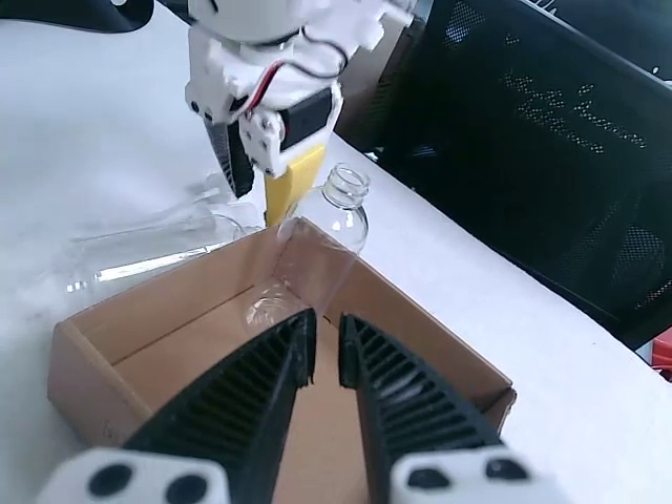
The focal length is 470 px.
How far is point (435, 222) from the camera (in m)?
0.490
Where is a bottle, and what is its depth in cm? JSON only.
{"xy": [322, 231], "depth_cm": 21.3}
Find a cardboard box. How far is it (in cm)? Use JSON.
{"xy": [131, 351], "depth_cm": 22.5}
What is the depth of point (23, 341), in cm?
22.5
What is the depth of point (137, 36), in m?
0.562
